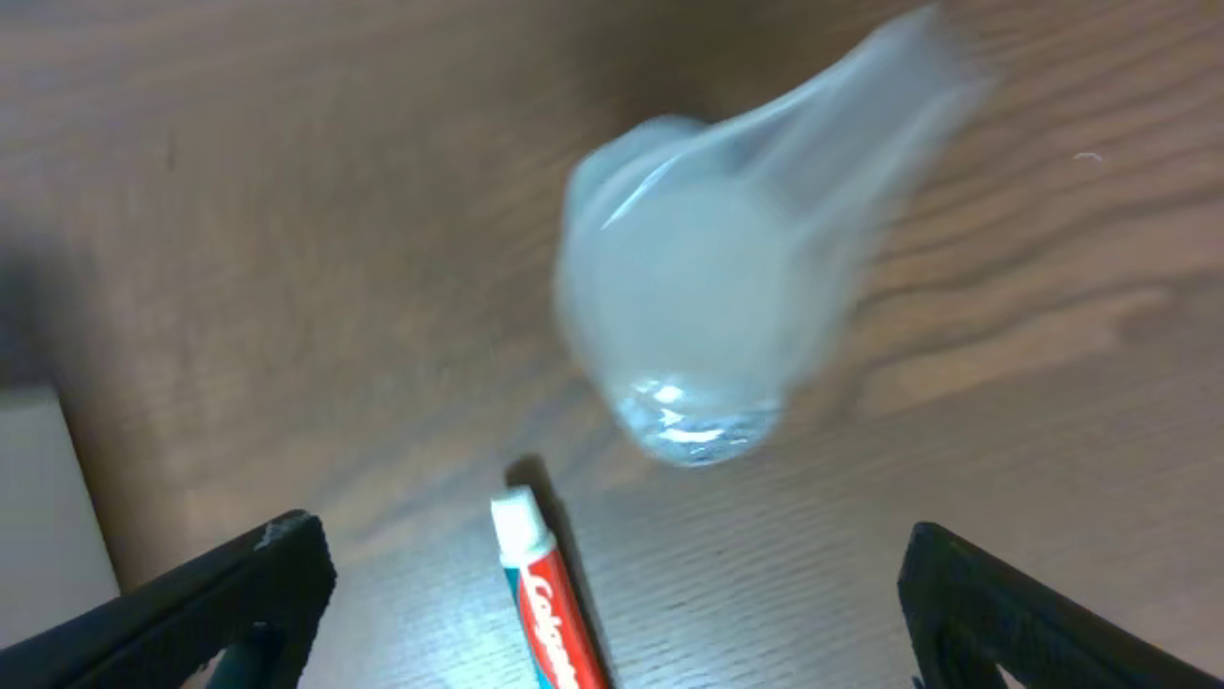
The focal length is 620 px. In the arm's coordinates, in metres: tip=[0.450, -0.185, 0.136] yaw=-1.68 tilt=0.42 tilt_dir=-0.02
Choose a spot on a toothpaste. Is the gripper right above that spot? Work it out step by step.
Toothpaste: at (559, 642)
Spot straight below the gripper: (623, 427)
Error right in the image ≈ -0.023 m
Error up in the image ≈ -0.078 m
Image right, in the arm's axes = (cos(yaw), sin(yaw)) = (cos(-1.68), sin(-1.68)) = (-0.109, -0.994)
Image up, in the arm's axes = (-sin(yaw), cos(yaw)) = (0.994, -0.109)
Move = error right × image right + error up × image up = -0.023 × (-0.109, -0.994) + (-0.078) × (0.994, -0.109) = (-0.075, 0.031) m
Goal = tip + move = (0.450, -0.185) + (-0.075, 0.031) = (0.375, -0.154) m
Distance to move = √((-0.075)² + 0.031²) = 0.081 m
Lined up (within 0.02 m)? 0.081 ≥ 0.02, so no
